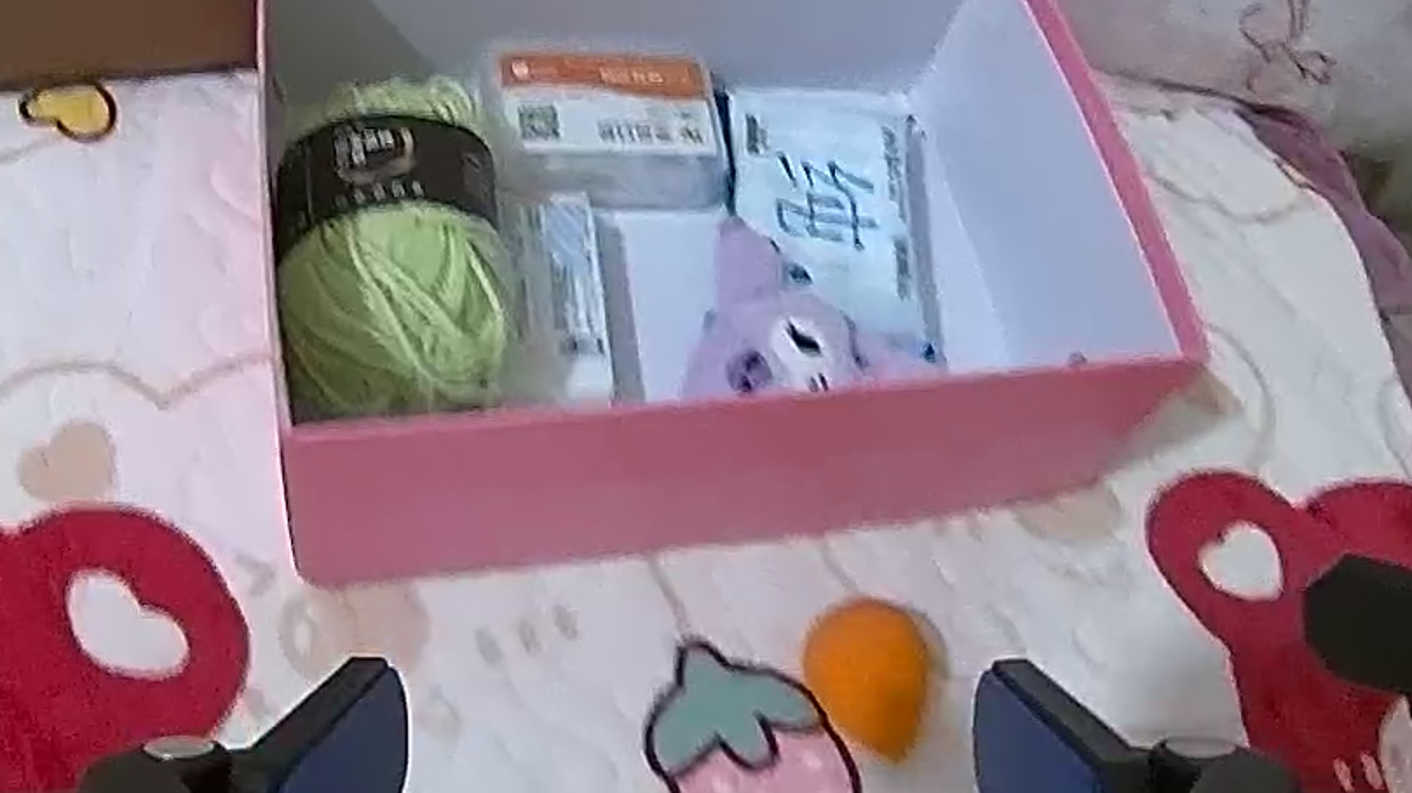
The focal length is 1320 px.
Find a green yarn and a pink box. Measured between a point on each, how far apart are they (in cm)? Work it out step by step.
Green yarn: at (393, 283), depth: about 39.0 cm
Pink box: at (752, 466), depth: about 40.0 cm
Difference across the image: about 12.2 cm
Depth difference = 40.0 - 39.0 = 1.0 cm
Total distance = sqrt(difference across the image^2 + depth difference^2) = sqrt(12.2^2 + 1.0^2) = 12.2 cm
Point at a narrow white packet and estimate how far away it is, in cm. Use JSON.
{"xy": [570, 288], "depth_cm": 46.4}
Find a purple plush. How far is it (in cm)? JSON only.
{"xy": [776, 352], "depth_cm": 44.2}
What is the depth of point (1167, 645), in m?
0.485
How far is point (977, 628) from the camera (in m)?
0.473
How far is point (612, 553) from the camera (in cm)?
44.6
